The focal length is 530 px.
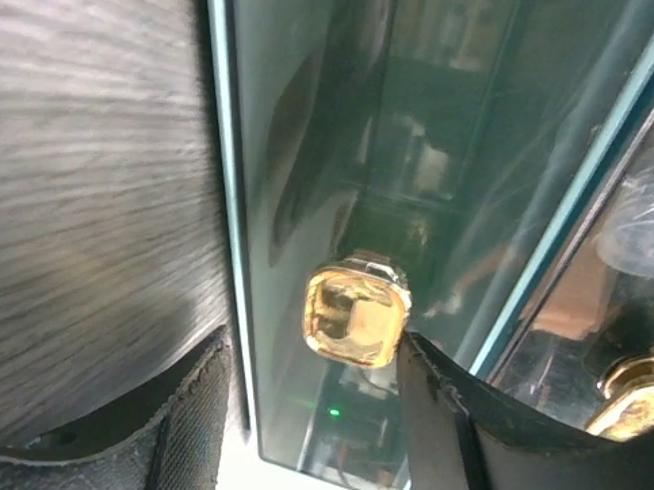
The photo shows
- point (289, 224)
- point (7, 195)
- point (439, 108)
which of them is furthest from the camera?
point (289, 224)

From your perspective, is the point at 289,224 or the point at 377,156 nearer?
the point at 377,156

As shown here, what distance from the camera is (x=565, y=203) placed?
111 mm

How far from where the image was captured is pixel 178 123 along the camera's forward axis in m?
0.110

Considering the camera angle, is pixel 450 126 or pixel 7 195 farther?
pixel 450 126

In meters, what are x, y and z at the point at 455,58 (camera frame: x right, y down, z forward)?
(0.025, -0.036, 0.104)

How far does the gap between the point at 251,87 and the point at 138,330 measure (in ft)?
0.194

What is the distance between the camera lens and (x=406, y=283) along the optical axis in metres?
0.136

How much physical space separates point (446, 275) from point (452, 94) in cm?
5.0

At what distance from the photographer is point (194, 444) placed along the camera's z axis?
95 millimetres

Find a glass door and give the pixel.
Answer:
(343, 107)

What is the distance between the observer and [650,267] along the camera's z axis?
123 mm

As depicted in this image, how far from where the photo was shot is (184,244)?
0.129m

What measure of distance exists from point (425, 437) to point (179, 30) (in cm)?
9.2

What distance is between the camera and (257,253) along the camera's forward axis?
0.157 metres

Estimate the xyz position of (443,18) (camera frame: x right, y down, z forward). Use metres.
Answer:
(0.021, -0.042, 0.100)

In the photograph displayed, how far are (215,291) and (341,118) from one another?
0.069m

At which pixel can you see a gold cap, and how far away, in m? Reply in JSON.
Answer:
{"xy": [646, 391], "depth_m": 0.121}

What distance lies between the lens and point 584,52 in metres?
0.093
